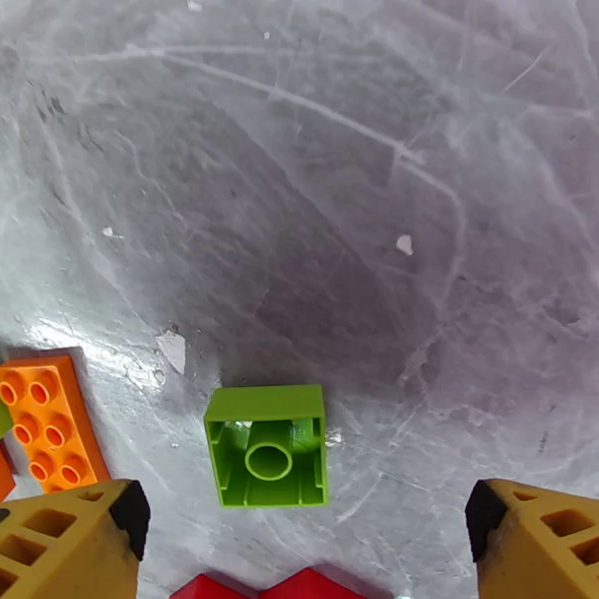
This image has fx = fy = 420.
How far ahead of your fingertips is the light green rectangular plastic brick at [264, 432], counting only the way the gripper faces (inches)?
0.9 inches more.
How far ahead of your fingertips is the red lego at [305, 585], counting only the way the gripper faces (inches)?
0.4 inches more.
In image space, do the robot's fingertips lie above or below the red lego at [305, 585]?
The robot's fingertips appear above the red lego at [305, 585] in the photo.
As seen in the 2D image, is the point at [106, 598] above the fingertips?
No.
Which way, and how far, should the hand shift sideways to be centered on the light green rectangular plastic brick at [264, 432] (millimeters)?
It comes to 13 millimeters to the left.
